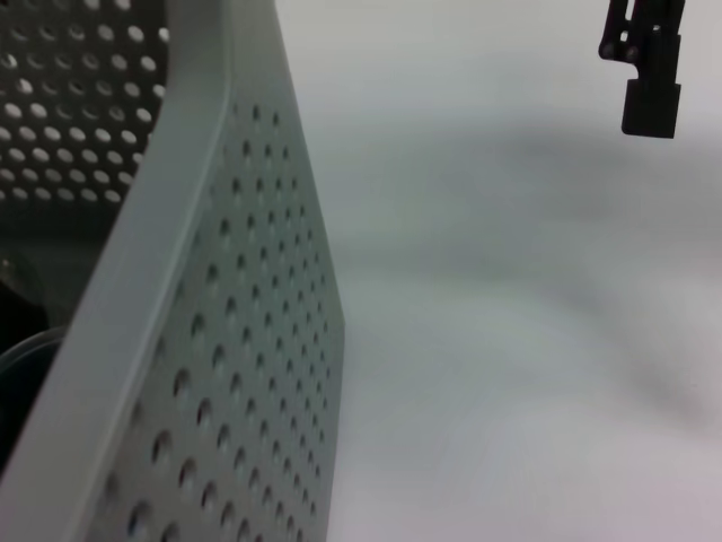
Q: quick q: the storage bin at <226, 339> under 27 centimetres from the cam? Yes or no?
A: Yes.
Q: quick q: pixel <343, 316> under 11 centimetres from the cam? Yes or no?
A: No.
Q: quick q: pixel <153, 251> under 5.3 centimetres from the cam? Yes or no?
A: No.
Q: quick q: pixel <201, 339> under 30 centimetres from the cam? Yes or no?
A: Yes.
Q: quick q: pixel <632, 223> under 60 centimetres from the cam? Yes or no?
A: Yes.
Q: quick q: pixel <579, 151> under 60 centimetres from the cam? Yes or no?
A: Yes.
